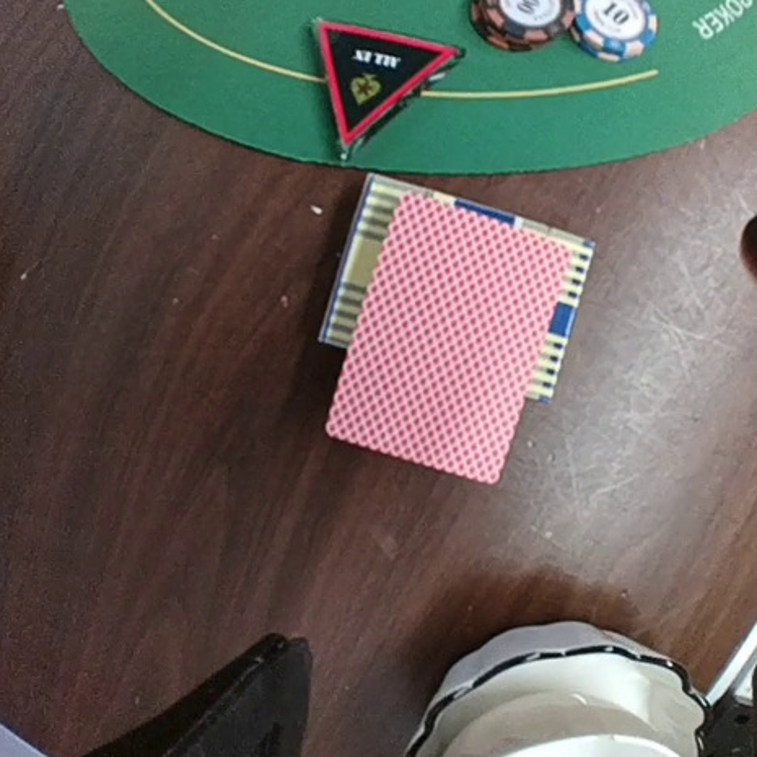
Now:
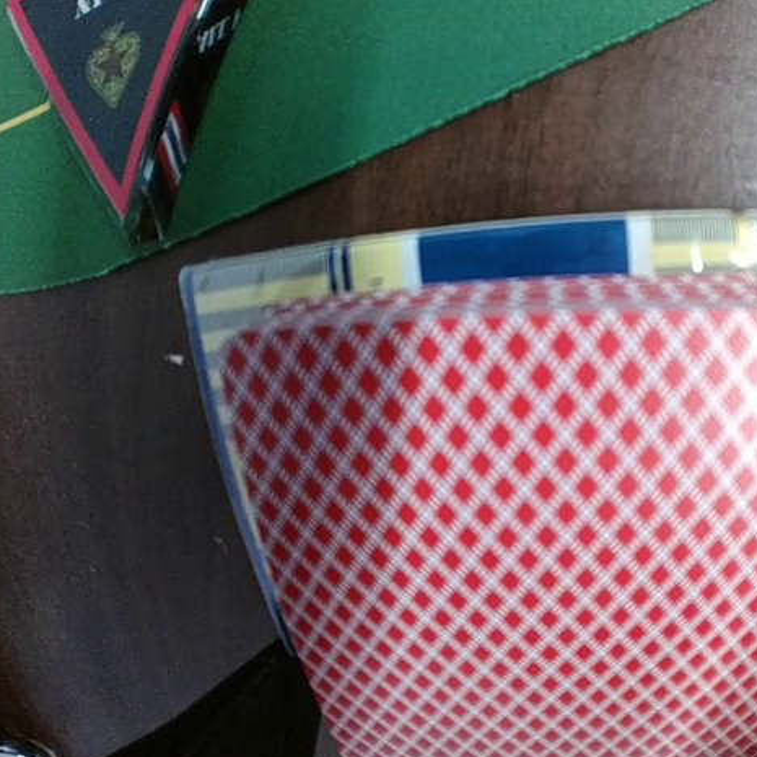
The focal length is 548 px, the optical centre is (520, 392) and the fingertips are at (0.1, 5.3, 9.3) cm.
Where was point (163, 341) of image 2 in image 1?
[314, 200]
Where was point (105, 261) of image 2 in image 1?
[306, 155]
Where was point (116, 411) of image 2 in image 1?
[265, 220]
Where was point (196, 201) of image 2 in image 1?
[365, 155]
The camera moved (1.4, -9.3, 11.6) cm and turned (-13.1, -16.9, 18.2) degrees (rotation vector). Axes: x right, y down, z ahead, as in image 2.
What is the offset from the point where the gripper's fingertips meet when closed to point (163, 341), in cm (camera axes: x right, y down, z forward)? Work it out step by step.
In image 1: (314, 200)
Lens distortion: significant, but it mostly cancels in the depth
With the camera's turn undone = (314, 200) rotated by (13.1, 16.9, -18.2) degrees = (403, 122)
Shift in x = 403 - 163 = 240 px
Pixels from centre = 403 - 520 = -117 px
Depth = (focal length * move right - pixels from centre * move ahead) / shift = (548 * 1.4 - (-117) * 11.6) / 240 = (767.2 - (-1357.2)) / 240 = 2124.4 / 240 = 8.9 cm
Right of the camera ~ -6.8 cm
Down from the camera ~ -1.0 cm
From the fingertips = (right, down, depth) - fingertips = (-6.8, -1.0, 8.9) - (0.1, 5.3, 9.3) = (-6.9, -6.3, -0.4) cm
Would the fingertips close on that exact spot? no
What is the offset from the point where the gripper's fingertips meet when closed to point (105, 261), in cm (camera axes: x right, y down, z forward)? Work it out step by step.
In image 1: (306, 155)
Lens distortion: too large to triangulate
Depth by eye ~ 7.9 cm
Right of the camera ~ -7.7 cm
Down from the camera ~ -2.4 cm
From the fingertips = (right, down, depth) - fingertips = (-7.7, -2.4, 7.9) - (0.1, 5.3, 9.3) = (-7.8, -7.7, -1.4) cm
Would the fingertips close on that exact spot? no
